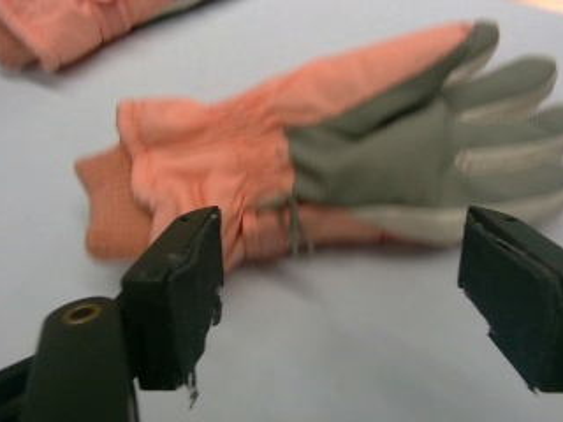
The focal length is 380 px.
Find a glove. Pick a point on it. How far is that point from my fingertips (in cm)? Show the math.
Where the fingertips would meet: at (339, 233), depth ~ 11.2 cm
Glove: at (352, 153), depth ~ 15.4 cm
Ahead = object depth - fingertip depth = 15.4 - 11.2 = 4.2 cm
Right of the fingertips ~ 0.9 cm
Down from the fingertips ~ -2.9 cm
Distance = sqrt(ahead**2 + right**2 + down**2) = sqrt(4.2**2 + 0.9**2 + (-2.9)**2) = 5.2 cm
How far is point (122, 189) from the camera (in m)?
0.158
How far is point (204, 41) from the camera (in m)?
0.271
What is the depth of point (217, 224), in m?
0.096
